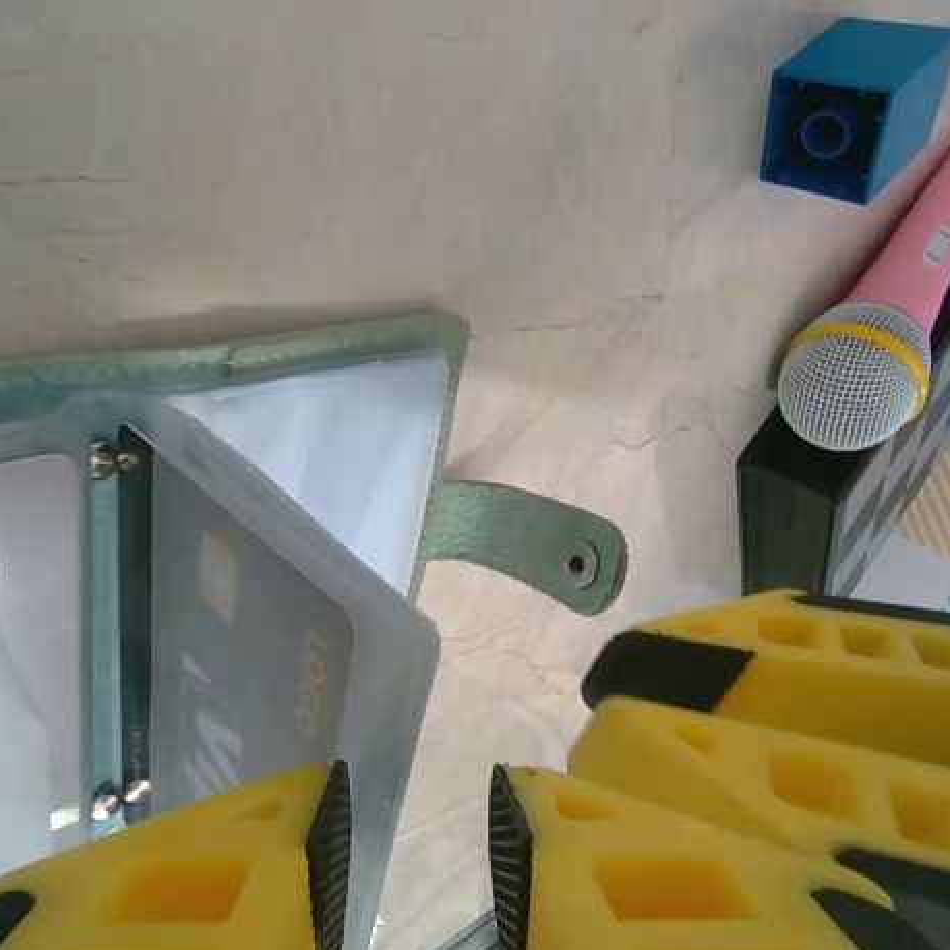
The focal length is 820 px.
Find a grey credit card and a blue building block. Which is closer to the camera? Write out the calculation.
Grey credit card: pixel (253, 642), depth: about 11.7 cm
Blue building block: pixel (851, 112), depth: about 21.1 cm
Comparison: 11.7 < 21.1
Closer to the camera: grey credit card
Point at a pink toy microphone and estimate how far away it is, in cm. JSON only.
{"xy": [855, 371], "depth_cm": 29.3}
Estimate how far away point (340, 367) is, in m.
0.147
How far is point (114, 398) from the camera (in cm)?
11.7
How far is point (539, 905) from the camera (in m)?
0.065
